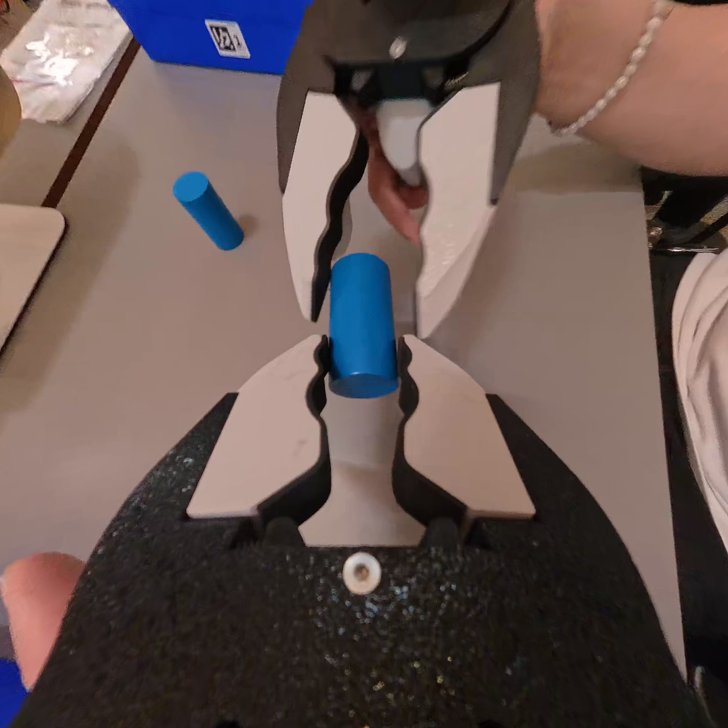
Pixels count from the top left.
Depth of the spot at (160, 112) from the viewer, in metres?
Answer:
0.36 metres.
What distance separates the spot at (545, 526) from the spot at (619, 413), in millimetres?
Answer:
213 millimetres.
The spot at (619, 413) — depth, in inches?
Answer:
8 inches.
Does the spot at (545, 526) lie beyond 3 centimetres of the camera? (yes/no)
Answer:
Yes.
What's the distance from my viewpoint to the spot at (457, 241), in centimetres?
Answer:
12 centimetres.
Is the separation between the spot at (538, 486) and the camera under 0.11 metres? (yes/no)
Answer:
Yes.
